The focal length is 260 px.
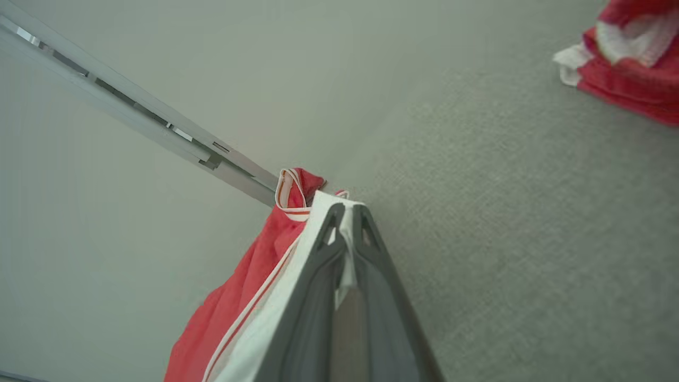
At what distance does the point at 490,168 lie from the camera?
0.158m

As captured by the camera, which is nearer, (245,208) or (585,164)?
(585,164)

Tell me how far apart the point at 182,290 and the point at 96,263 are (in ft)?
0.707

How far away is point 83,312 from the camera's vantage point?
2.259 ft

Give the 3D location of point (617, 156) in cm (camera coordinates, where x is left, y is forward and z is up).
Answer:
(-12.5, 11.1, 1.5)

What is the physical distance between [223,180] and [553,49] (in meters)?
0.607

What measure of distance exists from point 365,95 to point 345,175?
33.0 cm

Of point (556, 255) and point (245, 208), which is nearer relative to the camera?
point (556, 255)

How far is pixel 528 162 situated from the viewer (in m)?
0.142

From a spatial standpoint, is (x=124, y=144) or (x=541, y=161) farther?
(x=124, y=144)

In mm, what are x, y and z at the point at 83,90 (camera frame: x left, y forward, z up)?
(480, 472, 186)

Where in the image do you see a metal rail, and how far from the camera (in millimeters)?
(138, 116), 512 millimeters

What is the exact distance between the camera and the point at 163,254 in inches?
25.98

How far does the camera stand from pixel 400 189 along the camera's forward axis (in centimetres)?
21.0

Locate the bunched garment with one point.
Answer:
[632,64]

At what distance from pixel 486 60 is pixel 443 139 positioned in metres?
0.087

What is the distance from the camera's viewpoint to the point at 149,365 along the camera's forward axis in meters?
0.835

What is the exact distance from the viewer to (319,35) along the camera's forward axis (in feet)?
1.667

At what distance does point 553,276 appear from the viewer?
0.107 m
